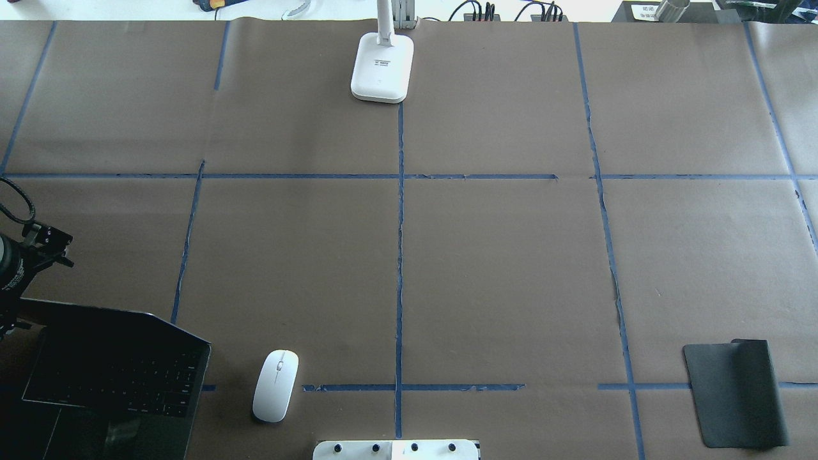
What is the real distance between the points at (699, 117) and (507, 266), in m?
0.547
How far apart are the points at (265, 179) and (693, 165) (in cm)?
86.9
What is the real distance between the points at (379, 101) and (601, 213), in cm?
50.8
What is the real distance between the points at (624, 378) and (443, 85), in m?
0.677
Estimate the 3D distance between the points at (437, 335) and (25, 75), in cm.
105.0
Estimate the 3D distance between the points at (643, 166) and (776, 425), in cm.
49.8
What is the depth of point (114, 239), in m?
0.848
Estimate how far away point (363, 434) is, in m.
0.732
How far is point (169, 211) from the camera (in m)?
0.865
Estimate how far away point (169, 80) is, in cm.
97.6
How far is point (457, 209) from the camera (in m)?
0.875
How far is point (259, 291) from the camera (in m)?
0.817
